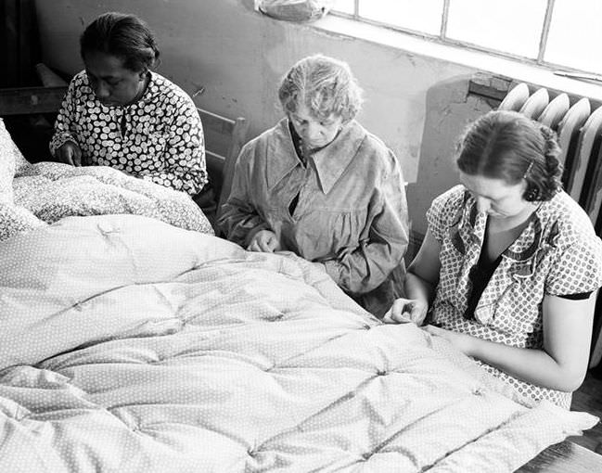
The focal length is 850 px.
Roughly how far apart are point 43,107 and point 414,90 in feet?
5.80

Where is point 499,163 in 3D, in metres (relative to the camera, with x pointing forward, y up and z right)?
(1.97, 0.17, 0.46)

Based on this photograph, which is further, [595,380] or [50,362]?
[595,380]

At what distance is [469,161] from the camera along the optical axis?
203 cm

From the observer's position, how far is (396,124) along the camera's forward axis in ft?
12.0

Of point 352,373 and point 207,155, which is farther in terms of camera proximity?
point 207,155

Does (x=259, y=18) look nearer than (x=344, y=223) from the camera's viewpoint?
No

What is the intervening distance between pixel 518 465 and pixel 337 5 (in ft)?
8.90

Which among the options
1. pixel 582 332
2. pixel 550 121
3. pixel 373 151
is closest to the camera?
pixel 582 332

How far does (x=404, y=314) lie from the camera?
2.31 metres

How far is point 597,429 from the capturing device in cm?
301

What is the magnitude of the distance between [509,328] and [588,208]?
3.37 feet

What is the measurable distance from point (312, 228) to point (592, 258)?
86 centimetres

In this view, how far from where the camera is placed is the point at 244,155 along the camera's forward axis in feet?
8.80

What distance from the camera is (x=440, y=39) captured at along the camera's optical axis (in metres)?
3.62

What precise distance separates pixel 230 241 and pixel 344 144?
47 centimetres

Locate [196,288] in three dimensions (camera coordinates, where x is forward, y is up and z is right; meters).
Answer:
(2.18, -0.14, -0.27)

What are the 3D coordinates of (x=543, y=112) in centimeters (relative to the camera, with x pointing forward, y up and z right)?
(305, 45, 87)

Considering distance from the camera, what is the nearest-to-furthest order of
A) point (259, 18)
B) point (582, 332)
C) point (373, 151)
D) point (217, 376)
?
point (217, 376)
point (582, 332)
point (373, 151)
point (259, 18)

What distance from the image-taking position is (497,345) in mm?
2227

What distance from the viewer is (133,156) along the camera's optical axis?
3.15 m

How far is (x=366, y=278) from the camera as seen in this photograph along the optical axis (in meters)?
2.57

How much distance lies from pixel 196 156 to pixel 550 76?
142 centimetres
